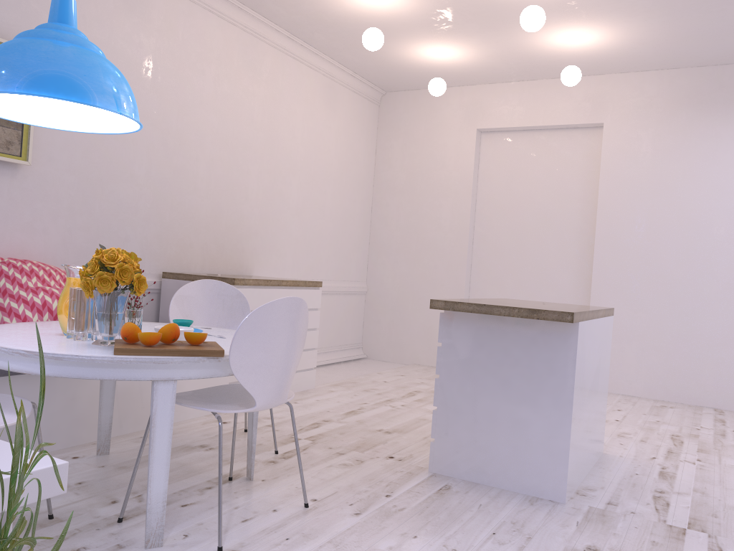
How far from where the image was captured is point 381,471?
3.05 meters

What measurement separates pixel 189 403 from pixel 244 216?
314 cm

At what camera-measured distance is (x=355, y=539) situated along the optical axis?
226 centimetres

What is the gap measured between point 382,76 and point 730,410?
14.5 ft

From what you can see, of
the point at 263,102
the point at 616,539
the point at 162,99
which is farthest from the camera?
the point at 263,102

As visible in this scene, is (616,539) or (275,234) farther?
(275,234)

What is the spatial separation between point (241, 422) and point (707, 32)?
440 cm

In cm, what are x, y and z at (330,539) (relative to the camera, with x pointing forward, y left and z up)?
(224, 13, -93)

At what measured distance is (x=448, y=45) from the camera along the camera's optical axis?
5.46 meters

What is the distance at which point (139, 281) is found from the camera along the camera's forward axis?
7.18 feet

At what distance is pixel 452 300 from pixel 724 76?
400 cm

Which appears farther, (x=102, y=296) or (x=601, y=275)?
(x=601, y=275)

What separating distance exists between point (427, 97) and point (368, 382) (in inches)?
125

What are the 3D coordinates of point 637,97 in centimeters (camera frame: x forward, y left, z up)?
(576, -245, 161)

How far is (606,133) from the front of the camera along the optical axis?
5883 mm

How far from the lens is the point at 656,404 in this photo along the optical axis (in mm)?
5399

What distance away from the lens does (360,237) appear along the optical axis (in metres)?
6.89

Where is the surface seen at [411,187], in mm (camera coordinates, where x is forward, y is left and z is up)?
(6828, -481, 943)

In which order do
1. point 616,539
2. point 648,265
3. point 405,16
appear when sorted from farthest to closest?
point 648,265, point 405,16, point 616,539

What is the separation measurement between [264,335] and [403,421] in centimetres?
213

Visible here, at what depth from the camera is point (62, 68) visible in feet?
6.52

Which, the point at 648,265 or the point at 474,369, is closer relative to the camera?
the point at 474,369

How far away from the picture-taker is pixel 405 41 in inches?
215
